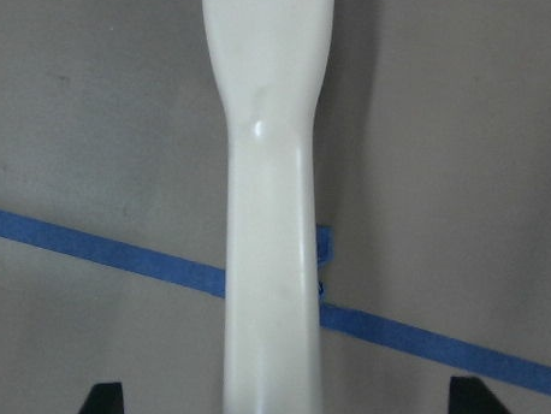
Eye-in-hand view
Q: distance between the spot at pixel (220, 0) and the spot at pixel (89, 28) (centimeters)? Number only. 7.1
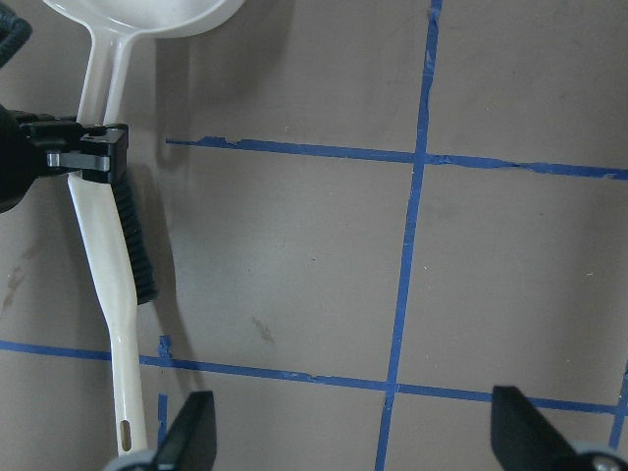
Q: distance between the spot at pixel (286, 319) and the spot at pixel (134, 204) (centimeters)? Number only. 19.3
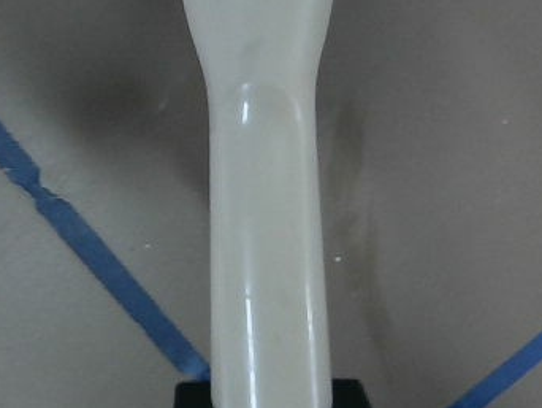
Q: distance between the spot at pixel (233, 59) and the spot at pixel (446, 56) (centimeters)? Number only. 13.3
